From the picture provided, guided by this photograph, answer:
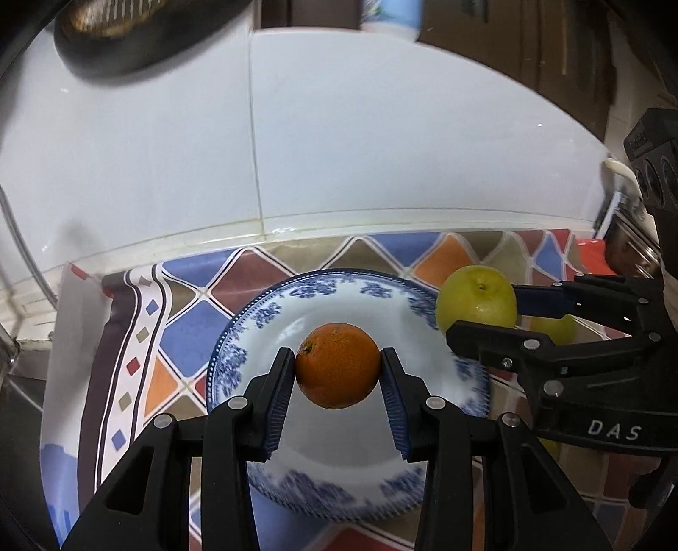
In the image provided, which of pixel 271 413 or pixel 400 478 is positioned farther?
pixel 400 478

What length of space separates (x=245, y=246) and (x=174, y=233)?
0.083m

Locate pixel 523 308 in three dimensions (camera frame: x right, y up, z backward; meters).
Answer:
(0.115, -0.012, -0.129)

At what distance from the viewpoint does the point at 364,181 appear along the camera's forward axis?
0.799 feet

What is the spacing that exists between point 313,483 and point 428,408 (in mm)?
103

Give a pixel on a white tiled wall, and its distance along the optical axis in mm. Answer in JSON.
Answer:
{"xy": [382, 148], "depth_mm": 223}

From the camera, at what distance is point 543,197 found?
30.1cm

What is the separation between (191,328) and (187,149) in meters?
0.165

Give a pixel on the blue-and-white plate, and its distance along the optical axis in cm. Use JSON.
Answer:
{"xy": [254, 322], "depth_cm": 21.4}

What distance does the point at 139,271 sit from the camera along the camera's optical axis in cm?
21.2

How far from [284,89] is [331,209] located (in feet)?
0.428

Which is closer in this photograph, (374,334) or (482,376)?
(482,376)

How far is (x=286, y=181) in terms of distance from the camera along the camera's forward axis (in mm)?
227

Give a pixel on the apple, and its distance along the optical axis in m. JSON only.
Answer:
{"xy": [477, 299], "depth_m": 0.119}

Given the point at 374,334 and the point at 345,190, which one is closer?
the point at 374,334

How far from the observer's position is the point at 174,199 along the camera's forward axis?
8.11 inches

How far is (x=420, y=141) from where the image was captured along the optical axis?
22.2cm

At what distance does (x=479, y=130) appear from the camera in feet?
0.719

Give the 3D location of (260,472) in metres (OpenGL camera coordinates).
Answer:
(-0.046, -0.113, -0.125)

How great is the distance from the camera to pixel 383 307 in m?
0.237
